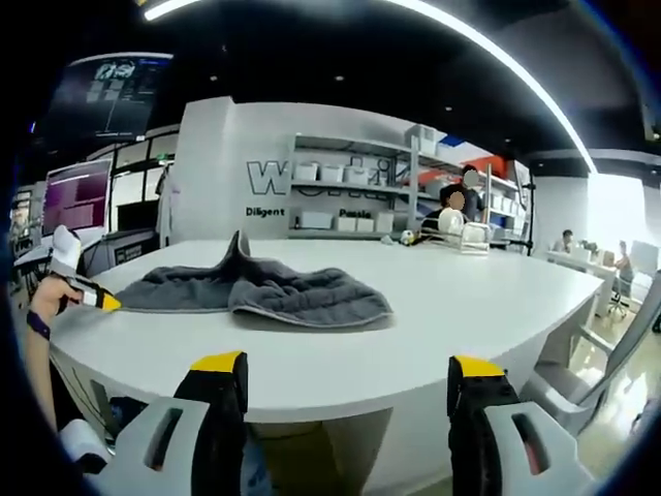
Out of pixel (251,355) and pixel (522,289), the one further from the camera is pixel (522,289).
Ranking pixel (461,132) and pixel (237,239) by depth, the farther comes out as pixel (461,132).
Measured from the camera, the farther of pixel (351,167) and pixel (355,164) is pixel (355,164).
Measured point to point, pixel (461,132) and pixel (351,167) are 8.3 ft apart.
Pixel (501,186) has a depth from the camera of 11.3 ft.
distance from pixel (237,239) to pixel (522,289) is roughly 2.6 ft
From pixel (355,164) to pixel (501,186) it is 10.1 ft.
